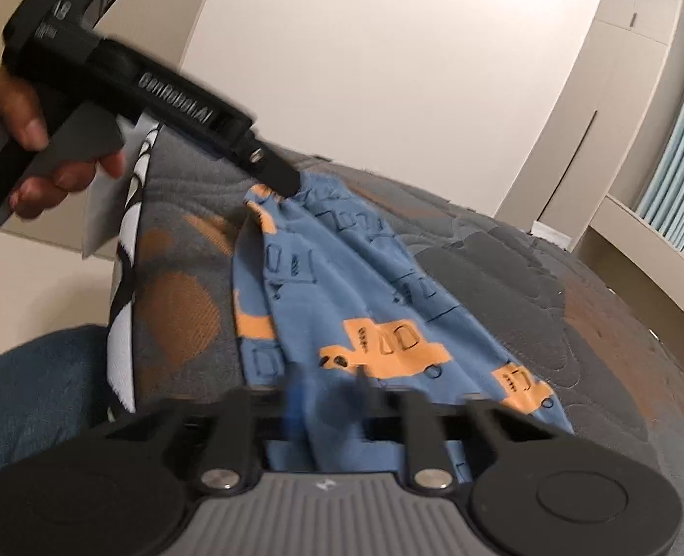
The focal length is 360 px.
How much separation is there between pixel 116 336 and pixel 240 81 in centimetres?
125.3

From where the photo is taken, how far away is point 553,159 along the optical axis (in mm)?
1683

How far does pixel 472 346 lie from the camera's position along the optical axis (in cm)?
25.0

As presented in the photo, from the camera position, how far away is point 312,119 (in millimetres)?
1327

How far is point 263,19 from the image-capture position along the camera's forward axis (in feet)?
3.317

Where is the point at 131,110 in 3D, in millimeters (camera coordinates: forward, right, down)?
(144, -103, -84)

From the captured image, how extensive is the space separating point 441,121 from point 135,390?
1.671m

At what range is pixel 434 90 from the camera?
1402 mm

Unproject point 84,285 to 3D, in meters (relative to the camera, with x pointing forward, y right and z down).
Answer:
(0.798, -0.691, 0.016)

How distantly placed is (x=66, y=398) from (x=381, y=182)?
1.794 ft

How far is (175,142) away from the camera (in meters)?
0.376

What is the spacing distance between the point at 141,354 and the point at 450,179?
5.916 feet

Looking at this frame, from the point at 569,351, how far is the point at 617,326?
0.422m

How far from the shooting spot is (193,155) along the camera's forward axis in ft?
1.189

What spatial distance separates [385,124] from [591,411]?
54.95 inches

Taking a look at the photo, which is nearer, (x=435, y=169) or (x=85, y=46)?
(x=85, y=46)

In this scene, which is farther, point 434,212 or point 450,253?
point 434,212

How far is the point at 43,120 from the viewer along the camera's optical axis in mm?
124

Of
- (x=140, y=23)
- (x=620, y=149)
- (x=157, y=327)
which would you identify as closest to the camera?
(x=157, y=327)

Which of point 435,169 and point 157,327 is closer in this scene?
point 157,327

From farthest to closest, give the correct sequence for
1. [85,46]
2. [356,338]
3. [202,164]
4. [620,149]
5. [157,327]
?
[620,149], [202,164], [356,338], [157,327], [85,46]

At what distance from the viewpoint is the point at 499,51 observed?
1356 mm

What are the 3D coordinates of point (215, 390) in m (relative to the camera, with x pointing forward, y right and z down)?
(0.149, -0.056, 0.050)
